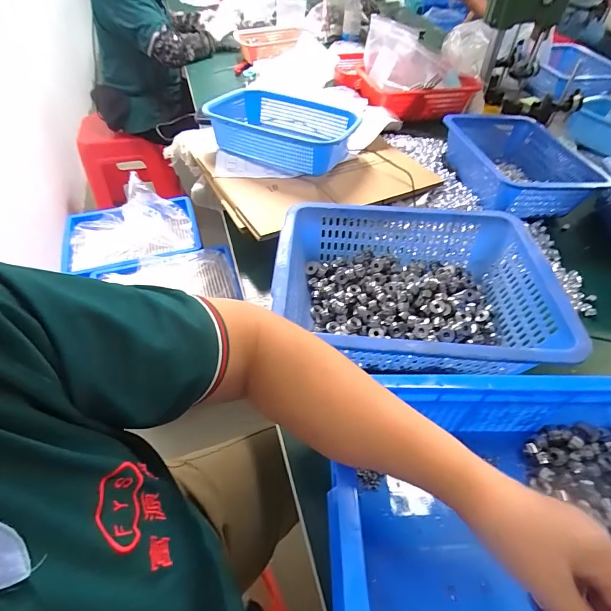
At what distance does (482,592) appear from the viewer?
329 mm

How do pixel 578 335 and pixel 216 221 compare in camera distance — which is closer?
pixel 578 335

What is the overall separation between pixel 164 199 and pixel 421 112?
875mm

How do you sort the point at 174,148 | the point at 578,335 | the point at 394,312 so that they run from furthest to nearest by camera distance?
the point at 174,148, the point at 394,312, the point at 578,335

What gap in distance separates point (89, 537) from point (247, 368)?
14.1 cm

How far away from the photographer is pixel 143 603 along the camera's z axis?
0.188 meters

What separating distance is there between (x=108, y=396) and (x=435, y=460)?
0.226m

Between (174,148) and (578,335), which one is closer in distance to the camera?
(578,335)

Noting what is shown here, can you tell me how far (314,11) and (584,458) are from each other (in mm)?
1594

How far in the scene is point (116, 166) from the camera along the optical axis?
1802mm

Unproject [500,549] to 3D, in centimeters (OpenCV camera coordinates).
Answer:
(13.6, 17.0, 24.9)

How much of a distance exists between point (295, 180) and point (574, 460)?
59.4 cm

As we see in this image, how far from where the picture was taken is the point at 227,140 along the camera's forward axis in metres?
0.707

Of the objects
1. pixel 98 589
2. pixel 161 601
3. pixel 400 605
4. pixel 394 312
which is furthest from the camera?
pixel 394 312

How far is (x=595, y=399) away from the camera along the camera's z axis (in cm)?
37.6

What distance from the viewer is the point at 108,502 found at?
0.200m

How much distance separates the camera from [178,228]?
119.2cm

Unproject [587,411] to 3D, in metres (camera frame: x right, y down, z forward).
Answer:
(0.313, 0.118, 0.399)

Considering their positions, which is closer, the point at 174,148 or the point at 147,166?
the point at 174,148

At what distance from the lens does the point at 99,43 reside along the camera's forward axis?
1.435m

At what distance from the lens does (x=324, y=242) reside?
1.931 feet

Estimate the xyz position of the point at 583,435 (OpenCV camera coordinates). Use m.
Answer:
(0.312, 0.146, 0.402)

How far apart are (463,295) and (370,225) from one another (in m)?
0.176
